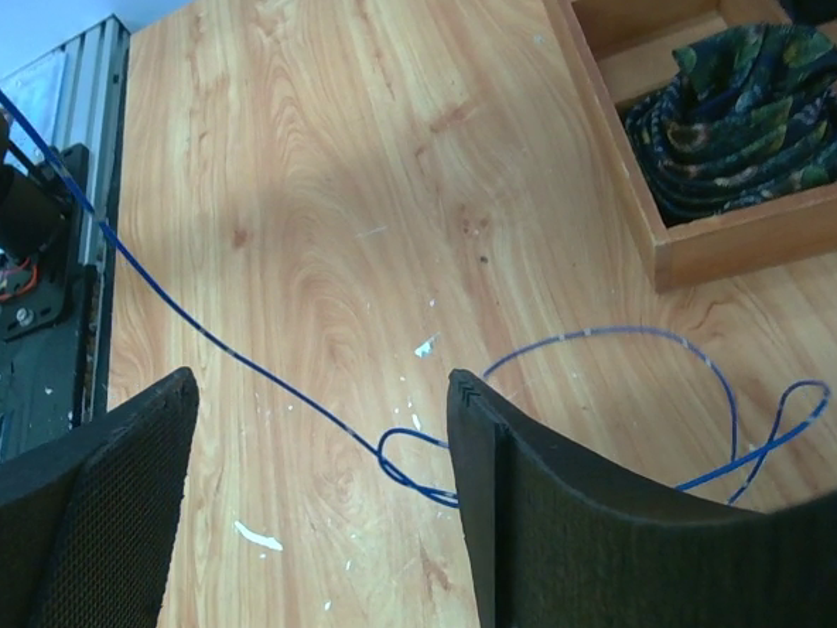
Q: Sideways, where's the wooden tray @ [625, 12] compared to the fingertips? Measure in millimetres. Digits only. Use signs: + is right.
A: 169
Q: What is the remaining forward travel for the fingers to reach the wooden tray? Measure in millimetres. Digits only.
A: 281
